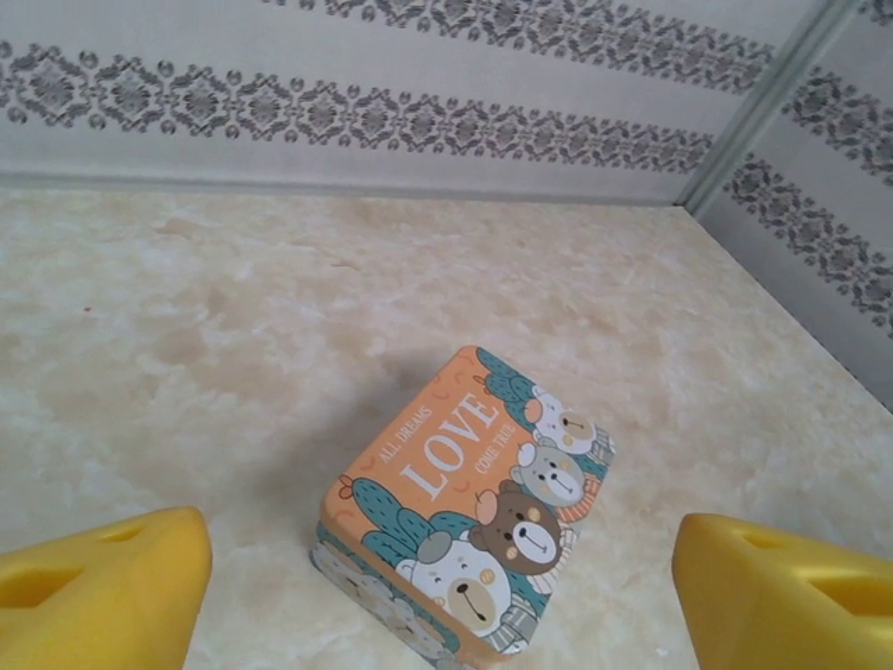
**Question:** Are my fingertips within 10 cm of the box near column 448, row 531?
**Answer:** Nope.

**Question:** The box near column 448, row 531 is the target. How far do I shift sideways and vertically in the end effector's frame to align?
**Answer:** Right by 0.4 cm; down by 15.3 cm.

